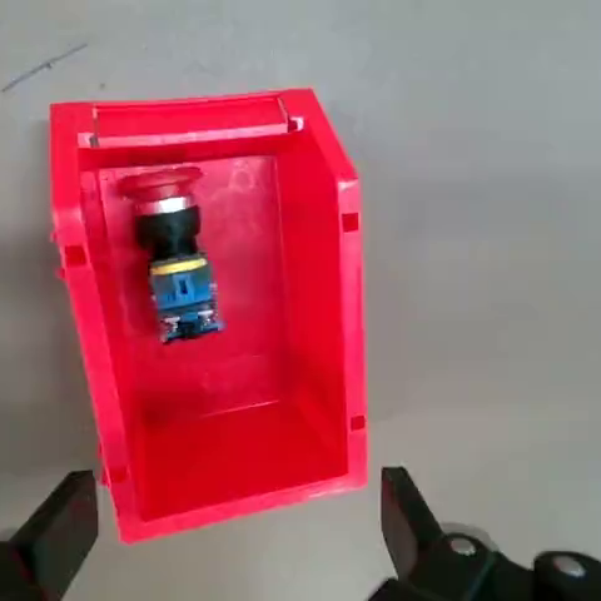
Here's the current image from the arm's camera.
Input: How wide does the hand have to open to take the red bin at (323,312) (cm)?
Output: 10.9 cm.
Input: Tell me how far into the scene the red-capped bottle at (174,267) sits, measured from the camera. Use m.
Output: 0.219 m.
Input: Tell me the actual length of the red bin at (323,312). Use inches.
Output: 7.1 in.
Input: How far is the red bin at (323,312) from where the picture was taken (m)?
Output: 0.215 m.
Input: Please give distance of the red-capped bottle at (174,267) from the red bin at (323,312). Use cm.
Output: 7.0 cm.
